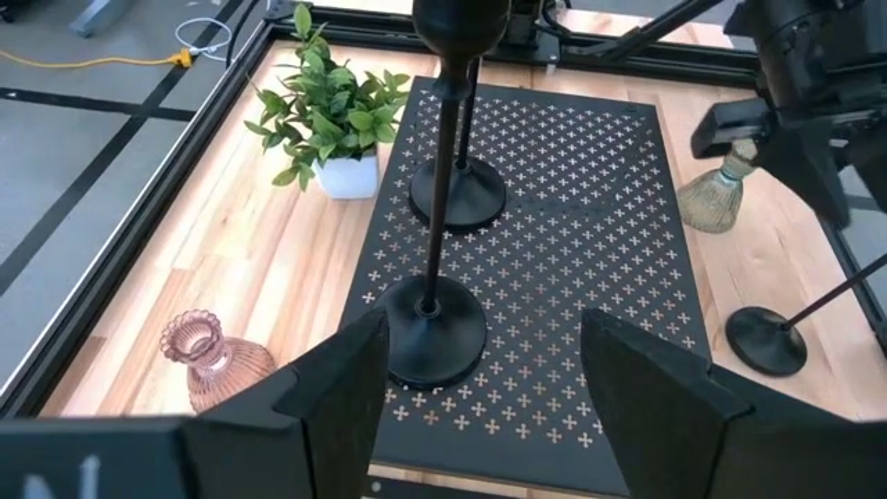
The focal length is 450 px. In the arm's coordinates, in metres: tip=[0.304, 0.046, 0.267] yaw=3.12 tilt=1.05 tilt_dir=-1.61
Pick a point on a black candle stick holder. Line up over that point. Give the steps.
Black candle stick holder: pixel (476, 207)
Spot straight below the gripper: (461, 478)
Offset right in the image ~ 0.010 m
Offset up in the image ~ 0.162 m
Image right, in the arm's axes = (cos(yaw), sin(yaw)) = (cos(3.12), sin(3.12)) = (-1.000, 0.022)
Image up, in the arm's axes = (-sin(yaw), cos(yaw)) = (-0.022, -1.000)
Move = offset right * image right + offset up * image up = 0.010 * (-1.000, 0.022) + 0.162 * (-0.022, -1.000) = (-0.014, -0.162) m
Target = tip + move = (0.304, 0.046) + (-0.014, -0.162) = (0.290, -0.116) m
Distance to move = sqrt((-0.014)**2 + (-0.162)**2) = 0.163 m
Lined up before the move (within 0.02 m)? 0.163 >= 0.02, so no
